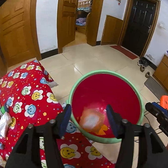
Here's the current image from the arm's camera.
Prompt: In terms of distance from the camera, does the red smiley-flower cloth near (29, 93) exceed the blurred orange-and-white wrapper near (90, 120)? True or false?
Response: False.

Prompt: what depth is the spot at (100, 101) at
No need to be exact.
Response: 0.40 m.

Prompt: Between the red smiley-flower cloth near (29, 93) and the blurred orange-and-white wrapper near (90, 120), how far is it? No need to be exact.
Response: 0.29 m.

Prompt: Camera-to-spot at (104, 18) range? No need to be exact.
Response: 1.36 m.

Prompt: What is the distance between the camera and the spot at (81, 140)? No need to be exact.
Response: 0.13 m.

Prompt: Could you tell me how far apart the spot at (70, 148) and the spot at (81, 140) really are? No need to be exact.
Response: 0.03 m.

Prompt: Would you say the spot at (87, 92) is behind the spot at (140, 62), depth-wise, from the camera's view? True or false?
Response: False.

